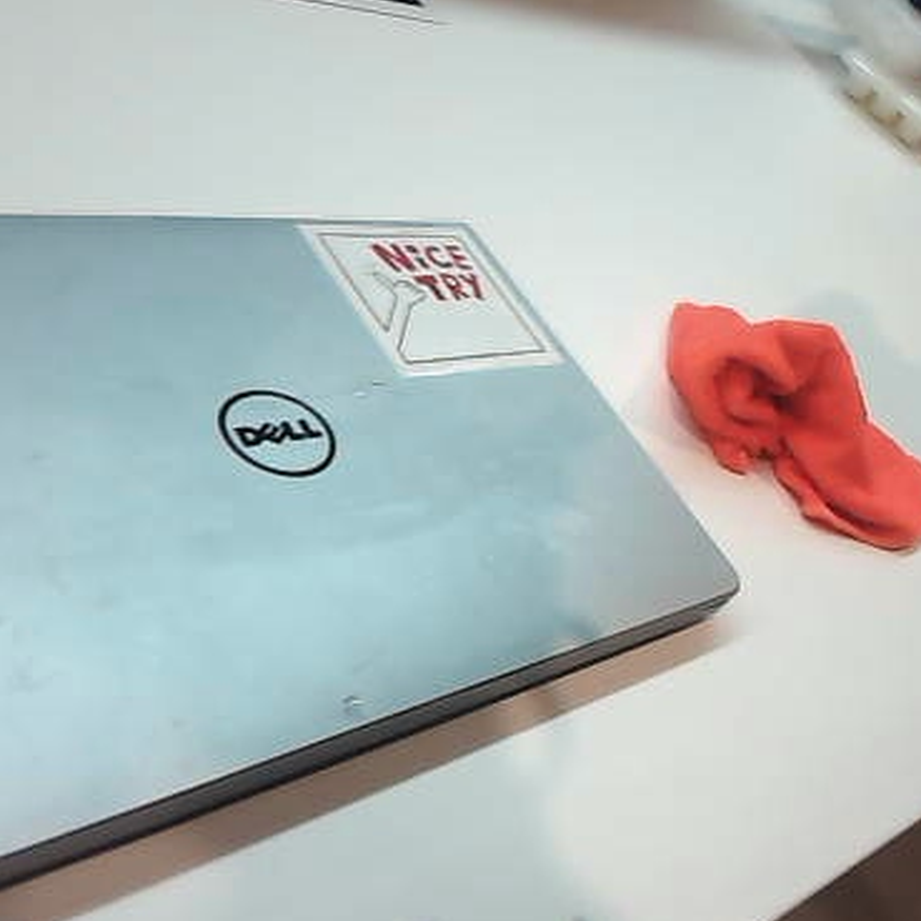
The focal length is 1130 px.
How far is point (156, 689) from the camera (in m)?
0.31
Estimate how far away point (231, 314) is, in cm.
42.8
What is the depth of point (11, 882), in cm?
27.8
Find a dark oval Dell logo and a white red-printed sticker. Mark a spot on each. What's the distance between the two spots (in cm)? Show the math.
Dark oval Dell logo: pixel (281, 434), depth ≈ 40.0 cm
White red-printed sticker: pixel (431, 296), depth ≈ 50.1 cm
Offset across the image ≈ 7.7 cm
Depth offset = 50.1 − 40.0 = 10.1 cm
Total distance = √(offset across the image² + depth offset²) = √(7.7² + 10.1²) = 12.7 cm
